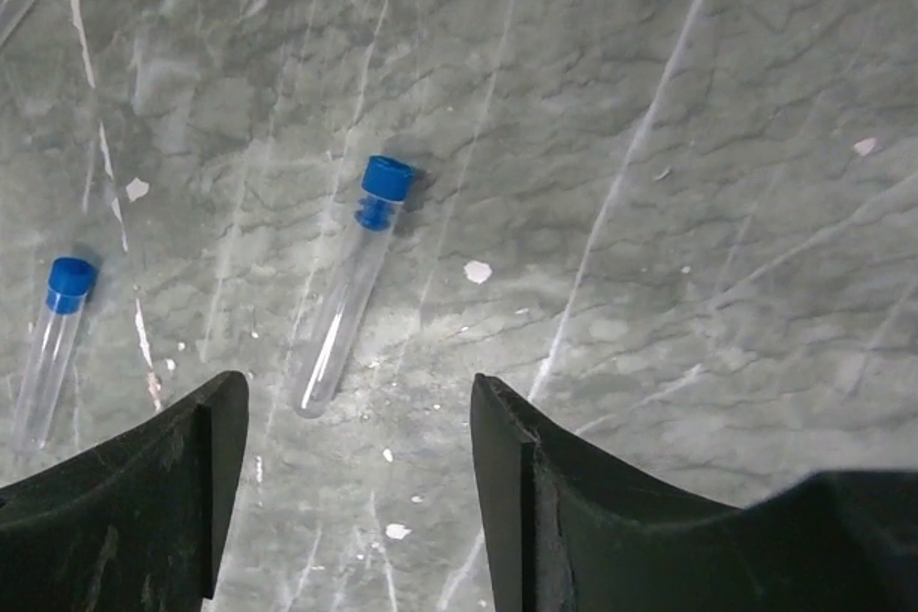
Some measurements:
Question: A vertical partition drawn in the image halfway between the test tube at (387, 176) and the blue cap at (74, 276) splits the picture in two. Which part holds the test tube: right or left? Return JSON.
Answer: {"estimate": "right"}

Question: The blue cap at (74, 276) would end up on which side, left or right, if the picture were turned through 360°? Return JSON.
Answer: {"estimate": "left"}

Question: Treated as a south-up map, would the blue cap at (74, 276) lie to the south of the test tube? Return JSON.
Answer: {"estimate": "no"}

